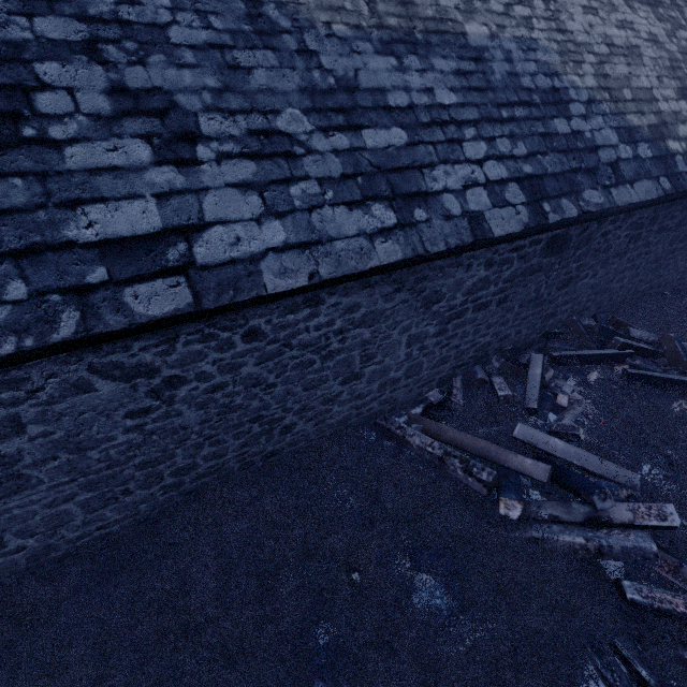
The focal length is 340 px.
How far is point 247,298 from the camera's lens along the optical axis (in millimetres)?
2818

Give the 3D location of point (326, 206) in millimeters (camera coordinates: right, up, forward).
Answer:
(-156, 1282, 3219)

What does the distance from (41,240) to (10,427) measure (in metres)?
1.46

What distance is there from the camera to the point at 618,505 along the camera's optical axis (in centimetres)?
384

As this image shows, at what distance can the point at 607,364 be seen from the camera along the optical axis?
609 cm

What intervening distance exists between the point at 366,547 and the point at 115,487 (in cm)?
266

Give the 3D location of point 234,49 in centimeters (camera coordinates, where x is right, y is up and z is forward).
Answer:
(-101, 273, 320)

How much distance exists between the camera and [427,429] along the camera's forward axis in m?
4.98

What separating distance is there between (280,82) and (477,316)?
12.2ft

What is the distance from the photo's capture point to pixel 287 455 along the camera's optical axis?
4.47 m

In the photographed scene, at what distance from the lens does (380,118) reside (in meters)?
3.65

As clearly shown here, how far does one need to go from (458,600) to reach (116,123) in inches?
209

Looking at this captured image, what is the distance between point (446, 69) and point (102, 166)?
156 inches

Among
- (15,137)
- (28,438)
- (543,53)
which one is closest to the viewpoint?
(15,137)

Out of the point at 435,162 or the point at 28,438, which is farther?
the point at 435,162

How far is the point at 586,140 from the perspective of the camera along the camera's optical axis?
4.90 meters

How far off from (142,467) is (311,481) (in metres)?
1.94

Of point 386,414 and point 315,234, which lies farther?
point 386,414

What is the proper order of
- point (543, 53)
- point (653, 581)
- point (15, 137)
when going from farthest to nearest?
point (543, 53)
point (653, 581)
point (15, 137)

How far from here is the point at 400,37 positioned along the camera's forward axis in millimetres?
3994

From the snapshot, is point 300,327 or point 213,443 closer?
point 300,327

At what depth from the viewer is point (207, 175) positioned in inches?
113

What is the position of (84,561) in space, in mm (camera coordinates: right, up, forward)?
(-2762, -2328, 3660)
